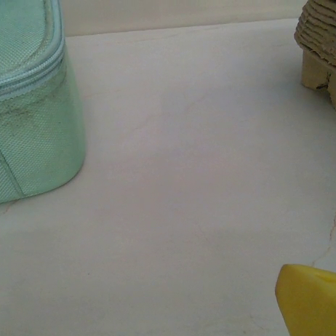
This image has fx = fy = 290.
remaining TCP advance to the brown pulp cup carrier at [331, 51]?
The brown pulp cup carrier at [331, 51] is 16 centimetres ahead.
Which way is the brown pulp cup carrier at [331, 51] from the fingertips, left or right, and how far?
About 15 centimetres right, I think.
